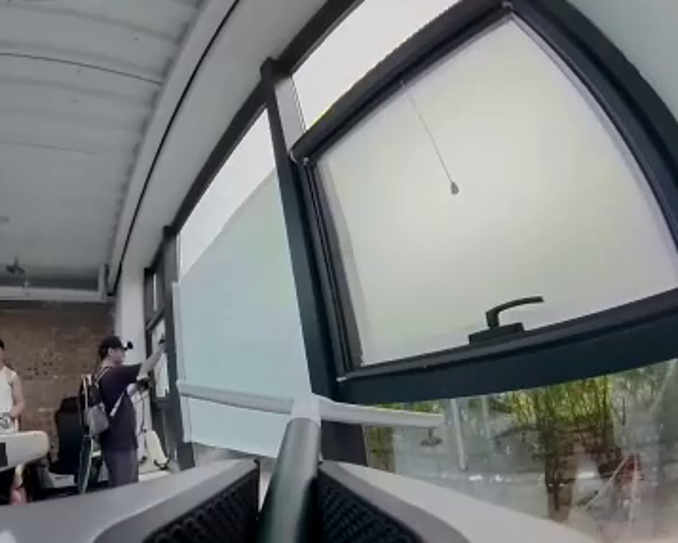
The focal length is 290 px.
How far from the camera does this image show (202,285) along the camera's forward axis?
1.651 m

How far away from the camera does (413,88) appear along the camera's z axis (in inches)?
32.24

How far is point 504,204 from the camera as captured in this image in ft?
2.038

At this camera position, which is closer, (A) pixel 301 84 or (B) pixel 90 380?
(A) pixel 301 84

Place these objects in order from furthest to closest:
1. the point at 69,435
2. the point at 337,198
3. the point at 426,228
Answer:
the point at 69,435 > the point at 337,198 > the point at 426,228

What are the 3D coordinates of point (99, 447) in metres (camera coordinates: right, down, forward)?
(-1.606, 1.131, 1.291)

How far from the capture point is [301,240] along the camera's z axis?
898mm

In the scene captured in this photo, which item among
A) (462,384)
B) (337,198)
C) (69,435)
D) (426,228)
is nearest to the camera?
(462,384)

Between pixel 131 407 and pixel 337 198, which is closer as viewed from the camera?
pixel 337 198

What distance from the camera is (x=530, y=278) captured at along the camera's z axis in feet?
1.839

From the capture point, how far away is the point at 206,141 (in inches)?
63.85

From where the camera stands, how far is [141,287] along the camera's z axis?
2.560 m

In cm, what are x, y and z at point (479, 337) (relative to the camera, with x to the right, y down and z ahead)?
(29.8, 12.8, 57.5)

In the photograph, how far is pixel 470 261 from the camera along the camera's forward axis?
657mm

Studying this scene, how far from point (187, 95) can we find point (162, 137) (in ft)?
1.234

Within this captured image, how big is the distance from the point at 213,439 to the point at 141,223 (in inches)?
71.82

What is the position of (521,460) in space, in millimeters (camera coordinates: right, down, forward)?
(417, 387, 500)

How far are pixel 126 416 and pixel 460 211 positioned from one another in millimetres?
2197

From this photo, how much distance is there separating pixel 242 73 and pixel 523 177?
53.75 inches

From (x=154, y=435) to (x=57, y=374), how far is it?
1.593m

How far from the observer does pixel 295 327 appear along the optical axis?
1021mm

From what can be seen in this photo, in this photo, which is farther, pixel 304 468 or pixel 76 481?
pixel 76 481

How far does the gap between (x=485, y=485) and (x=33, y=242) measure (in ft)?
12.351
